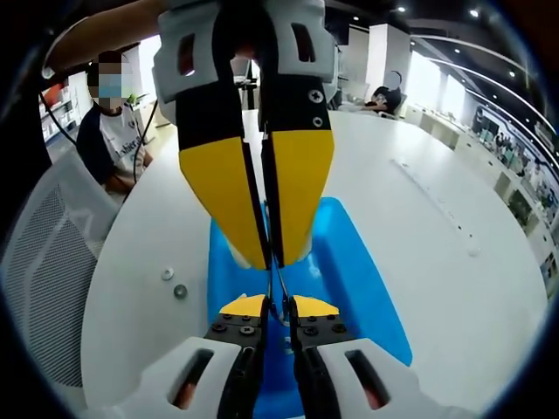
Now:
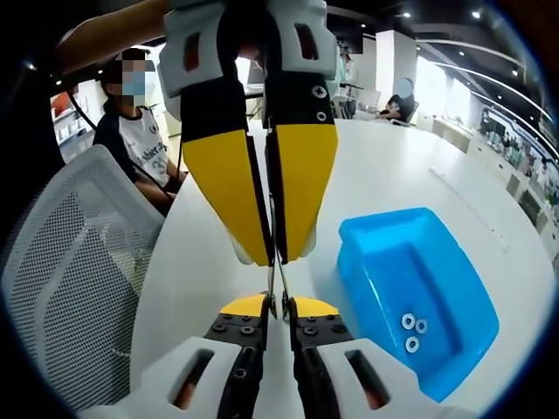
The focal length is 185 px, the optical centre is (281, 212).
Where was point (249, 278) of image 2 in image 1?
[161, 256]
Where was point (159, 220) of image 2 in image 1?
[116, 211]
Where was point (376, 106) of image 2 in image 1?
[364, 97]
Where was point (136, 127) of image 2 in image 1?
[116, 123]
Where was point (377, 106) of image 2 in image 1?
[365, 97]
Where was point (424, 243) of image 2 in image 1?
[332, 237]
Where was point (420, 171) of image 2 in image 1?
[376, 160]
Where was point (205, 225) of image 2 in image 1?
[145, 213]
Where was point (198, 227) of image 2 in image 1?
[140, 214]
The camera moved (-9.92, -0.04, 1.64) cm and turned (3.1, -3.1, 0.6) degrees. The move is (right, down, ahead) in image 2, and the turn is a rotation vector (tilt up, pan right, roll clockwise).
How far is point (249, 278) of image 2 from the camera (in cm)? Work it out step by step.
In image 1: (161, 256)
Lens distortion: too large to triangulate
Depth ≈ 16.7 cm
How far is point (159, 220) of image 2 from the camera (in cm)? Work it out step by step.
In image 1: (116, 211)
Lens distortion: too large to triangulate
Depth ≈ 22.9 cm
